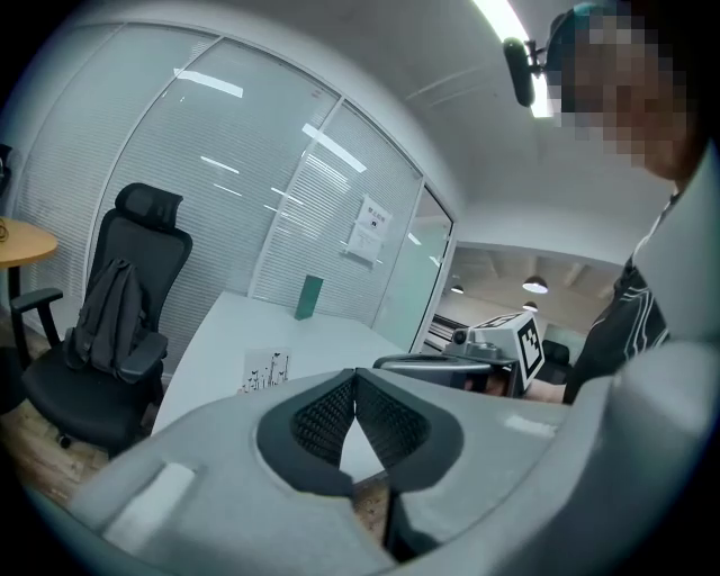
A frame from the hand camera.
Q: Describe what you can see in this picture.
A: A gripper is in front of a white table in an office with glass partitions, a black office chair and a person holding a device with a black-and-white marker on it.
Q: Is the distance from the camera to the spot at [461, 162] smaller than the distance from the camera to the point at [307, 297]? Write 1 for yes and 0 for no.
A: 0
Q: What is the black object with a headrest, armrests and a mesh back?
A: It is an office chair.
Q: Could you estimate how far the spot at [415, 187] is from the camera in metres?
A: Approximately 1.56 m.
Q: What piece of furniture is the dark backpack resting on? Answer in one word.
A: Chair
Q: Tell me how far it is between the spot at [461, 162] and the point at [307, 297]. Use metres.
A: Approximately 2.95 m.
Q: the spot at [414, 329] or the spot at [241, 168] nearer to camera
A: The spot at [241, 168].
